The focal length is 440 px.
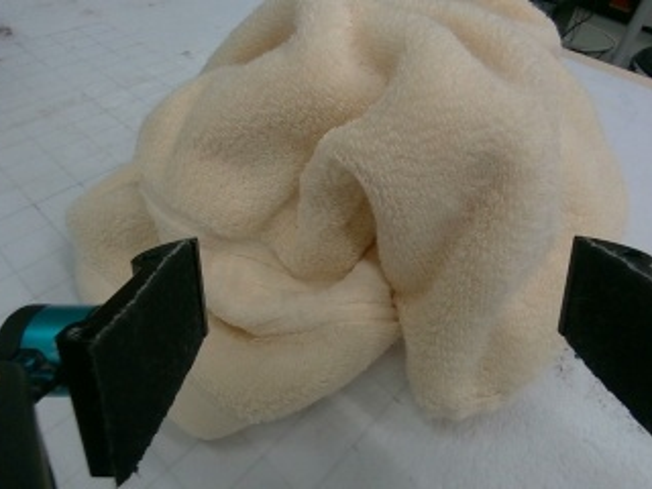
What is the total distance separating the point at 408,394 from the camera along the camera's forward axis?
0.541 ft

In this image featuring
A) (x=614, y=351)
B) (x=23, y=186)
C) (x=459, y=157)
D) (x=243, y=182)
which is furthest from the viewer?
(x=23, y=186)

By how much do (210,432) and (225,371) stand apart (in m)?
0.02

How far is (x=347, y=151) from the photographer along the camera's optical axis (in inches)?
4.92

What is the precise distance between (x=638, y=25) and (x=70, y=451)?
2057 millimetres

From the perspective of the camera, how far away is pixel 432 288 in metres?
0.14

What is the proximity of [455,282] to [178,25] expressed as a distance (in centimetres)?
37.0

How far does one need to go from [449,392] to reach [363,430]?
0.04 m

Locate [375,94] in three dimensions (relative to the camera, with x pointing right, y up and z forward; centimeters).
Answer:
(1.5, 4.4, 13.0)

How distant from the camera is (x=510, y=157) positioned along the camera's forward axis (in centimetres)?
11.6

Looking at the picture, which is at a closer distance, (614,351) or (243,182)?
(614,351)

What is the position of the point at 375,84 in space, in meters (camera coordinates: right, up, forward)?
(0.015, 0.047, 0.130)

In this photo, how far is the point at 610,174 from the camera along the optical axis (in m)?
0.17

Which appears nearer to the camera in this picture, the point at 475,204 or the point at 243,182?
the point at 475,204

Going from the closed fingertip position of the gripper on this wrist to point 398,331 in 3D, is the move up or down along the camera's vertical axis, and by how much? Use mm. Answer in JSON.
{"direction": "down", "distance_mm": 23}

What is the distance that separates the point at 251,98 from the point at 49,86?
0.25 metres

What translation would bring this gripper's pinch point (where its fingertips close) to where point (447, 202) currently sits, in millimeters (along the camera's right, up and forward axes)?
(23, 18, 11)

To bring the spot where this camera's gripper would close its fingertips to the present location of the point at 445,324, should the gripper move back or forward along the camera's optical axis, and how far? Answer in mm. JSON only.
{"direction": "forward", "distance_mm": 21}

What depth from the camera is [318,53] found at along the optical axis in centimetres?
13.1

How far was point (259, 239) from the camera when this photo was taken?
15.8 cm

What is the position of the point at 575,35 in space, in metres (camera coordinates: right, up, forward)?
(1.113, 0.931, 1.933)

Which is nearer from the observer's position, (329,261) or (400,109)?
(400,109)

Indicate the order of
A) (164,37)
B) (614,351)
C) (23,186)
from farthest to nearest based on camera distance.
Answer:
(164,37) > (23,186) > (614,351)

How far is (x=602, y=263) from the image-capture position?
85 millimetres

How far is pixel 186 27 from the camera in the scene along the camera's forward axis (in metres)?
0.39

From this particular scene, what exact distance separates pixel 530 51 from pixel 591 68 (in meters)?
0.32

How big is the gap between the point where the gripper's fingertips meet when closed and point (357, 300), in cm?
3.9
